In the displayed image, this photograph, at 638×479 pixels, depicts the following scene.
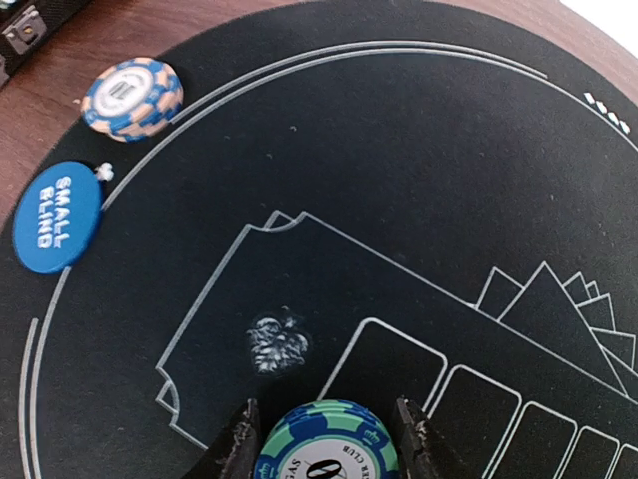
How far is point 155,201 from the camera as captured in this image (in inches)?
4.61

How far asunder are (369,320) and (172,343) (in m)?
0.066

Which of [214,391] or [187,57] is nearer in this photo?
[214,391]

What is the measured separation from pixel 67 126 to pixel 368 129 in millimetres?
145

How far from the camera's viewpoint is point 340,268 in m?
0.112

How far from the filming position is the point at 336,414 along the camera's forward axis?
0.083 metres

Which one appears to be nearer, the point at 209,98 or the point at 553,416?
the point at 553,416

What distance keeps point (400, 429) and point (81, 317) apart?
0.378 ft

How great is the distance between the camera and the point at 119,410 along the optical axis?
9.3 centimetres

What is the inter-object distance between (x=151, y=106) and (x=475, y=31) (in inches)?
7.00

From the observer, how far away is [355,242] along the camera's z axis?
11.5 centimetres

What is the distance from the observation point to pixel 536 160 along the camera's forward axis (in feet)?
0.431

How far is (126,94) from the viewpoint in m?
0.116

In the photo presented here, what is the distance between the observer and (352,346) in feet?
0.343

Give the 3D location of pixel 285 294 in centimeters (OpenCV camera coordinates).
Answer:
(-1.1, 1.8, 10.9)

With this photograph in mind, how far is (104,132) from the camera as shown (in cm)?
12.6

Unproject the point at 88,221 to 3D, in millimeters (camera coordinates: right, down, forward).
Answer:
(-89, -7, 110)

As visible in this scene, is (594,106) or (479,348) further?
(594,106)

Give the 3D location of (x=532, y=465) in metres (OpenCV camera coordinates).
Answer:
(0.081, 0.086, 0.091)
